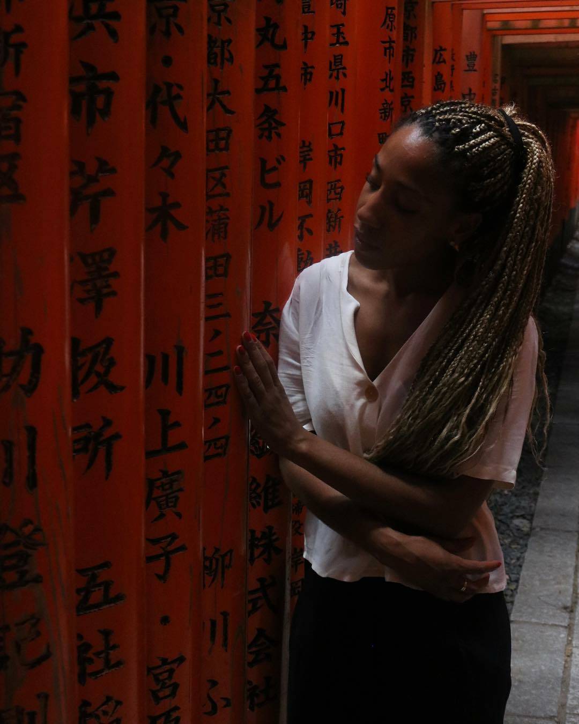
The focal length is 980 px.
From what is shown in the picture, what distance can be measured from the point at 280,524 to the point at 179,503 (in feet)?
1.66

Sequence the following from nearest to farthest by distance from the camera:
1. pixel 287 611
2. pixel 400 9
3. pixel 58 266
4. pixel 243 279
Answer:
pixel 58 266 → pixel 243 279 → pixel 287 611 → pixel 400 9

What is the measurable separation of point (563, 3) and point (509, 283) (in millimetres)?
4156

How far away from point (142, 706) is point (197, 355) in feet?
2.16

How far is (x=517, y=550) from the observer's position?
530cm

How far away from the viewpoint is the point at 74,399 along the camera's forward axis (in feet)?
5.17

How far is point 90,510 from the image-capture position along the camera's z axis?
163 cm

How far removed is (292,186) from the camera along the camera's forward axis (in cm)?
220

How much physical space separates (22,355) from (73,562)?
0.36 meters

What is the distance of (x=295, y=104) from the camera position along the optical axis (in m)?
2.14

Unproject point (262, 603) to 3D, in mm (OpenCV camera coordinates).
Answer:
(-62, 565, 2283)

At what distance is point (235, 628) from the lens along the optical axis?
7.02 ft

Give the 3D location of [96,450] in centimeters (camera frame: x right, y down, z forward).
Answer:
(-32, 15, 161)

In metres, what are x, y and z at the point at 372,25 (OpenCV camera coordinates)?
(0.24, -0.96, 2.77)

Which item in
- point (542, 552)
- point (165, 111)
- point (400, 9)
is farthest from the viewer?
point (542, 552)

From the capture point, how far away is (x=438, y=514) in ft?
6.38

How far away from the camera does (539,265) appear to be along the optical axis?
195 centimetres

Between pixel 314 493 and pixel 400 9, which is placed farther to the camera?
pixel 400 9

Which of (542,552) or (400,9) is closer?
(400,9)

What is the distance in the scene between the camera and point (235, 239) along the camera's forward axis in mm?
1954

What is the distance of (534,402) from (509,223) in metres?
0.41

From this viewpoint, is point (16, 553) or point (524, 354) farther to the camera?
point (524, 354)

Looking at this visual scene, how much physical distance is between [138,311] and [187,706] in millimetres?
842
